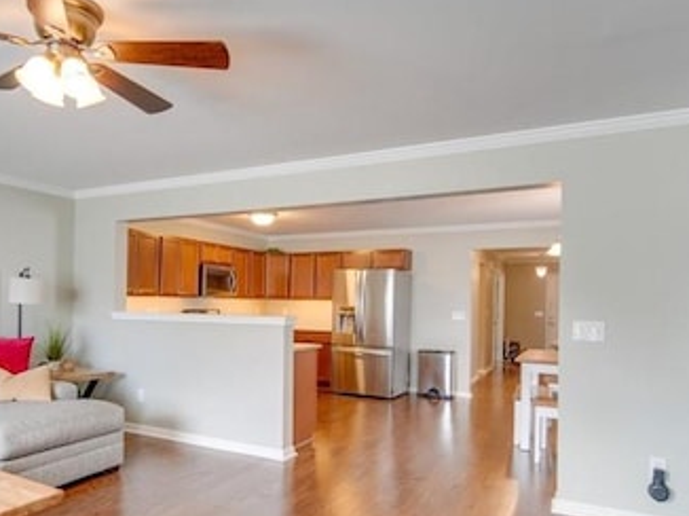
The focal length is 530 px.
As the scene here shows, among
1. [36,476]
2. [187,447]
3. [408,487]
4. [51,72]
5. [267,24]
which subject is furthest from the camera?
[187,447]

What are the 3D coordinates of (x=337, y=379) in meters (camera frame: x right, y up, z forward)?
(-0.16, -1.71, 7.20)

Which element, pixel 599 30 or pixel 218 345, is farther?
pixel 218 345

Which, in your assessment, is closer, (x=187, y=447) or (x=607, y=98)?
(x=607, y=98)

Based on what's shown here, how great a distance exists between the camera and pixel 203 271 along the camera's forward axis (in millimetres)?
6538

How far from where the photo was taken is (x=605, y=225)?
3317 millimetres

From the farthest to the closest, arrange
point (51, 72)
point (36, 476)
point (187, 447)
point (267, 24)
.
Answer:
point (187, 447) > point (36, 476) > point (267, 24) > point (51, 72)

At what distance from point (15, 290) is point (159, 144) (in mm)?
1861

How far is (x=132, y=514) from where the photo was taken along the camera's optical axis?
282cm

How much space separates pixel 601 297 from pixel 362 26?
2.12 meters

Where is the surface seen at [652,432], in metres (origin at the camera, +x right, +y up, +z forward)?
(1.69, -1.00, 3.12)

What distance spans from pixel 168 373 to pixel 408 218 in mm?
3561

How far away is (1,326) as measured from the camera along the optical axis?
4446mm

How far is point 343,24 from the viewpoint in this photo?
7.12ft

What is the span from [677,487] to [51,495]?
3190 millimetres

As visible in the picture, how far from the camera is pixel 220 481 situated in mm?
3481

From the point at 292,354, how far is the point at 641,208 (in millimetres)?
2558

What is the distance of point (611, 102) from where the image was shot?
3049mm

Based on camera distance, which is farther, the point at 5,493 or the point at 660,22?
the point at 660,22

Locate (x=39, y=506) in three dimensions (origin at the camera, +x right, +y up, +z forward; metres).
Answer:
(-1.16, -0.94, 1.78)

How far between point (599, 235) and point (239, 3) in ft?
7.95

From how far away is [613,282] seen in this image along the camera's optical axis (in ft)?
10.7

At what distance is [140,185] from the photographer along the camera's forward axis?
481 centimetres
